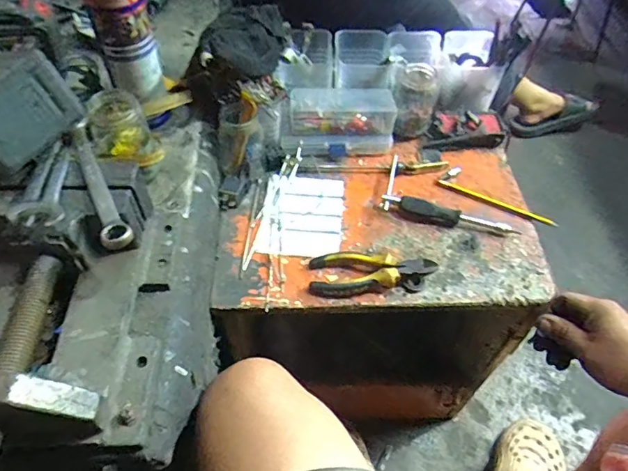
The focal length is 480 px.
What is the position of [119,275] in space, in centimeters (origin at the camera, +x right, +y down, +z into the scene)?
(-19.2, 4.0, 47.3)

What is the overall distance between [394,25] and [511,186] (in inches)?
19.64

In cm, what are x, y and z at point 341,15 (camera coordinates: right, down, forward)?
(6.2, -50.3, 109.4)

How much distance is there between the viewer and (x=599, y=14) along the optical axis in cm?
206.2

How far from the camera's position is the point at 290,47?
748 mm

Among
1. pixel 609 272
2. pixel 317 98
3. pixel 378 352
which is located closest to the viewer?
pixel 317 98

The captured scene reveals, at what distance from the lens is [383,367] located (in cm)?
92.8

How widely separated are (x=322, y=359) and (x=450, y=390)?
25.5 centimetres

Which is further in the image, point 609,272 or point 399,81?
point 609,272

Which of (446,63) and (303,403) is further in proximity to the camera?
(446,63)

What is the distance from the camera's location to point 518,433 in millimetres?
910

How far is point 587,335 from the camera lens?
501 millimetres

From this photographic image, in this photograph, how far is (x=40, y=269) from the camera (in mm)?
431

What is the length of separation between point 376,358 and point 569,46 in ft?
4.72

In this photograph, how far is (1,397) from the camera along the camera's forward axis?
335 mm

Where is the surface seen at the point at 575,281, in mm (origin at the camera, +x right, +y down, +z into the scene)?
(697, 124, 1275)

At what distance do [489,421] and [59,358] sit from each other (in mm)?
850

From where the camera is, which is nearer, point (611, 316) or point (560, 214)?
point (611, 316)

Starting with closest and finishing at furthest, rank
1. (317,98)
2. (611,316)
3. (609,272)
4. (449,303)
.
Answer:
(611,316) → (449,303) → (317,98) → (609,272)

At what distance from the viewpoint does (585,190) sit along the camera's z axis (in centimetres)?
136.8

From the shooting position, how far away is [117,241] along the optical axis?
0.42 meters

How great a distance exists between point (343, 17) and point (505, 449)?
0.97 metres

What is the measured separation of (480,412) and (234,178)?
0.70 m
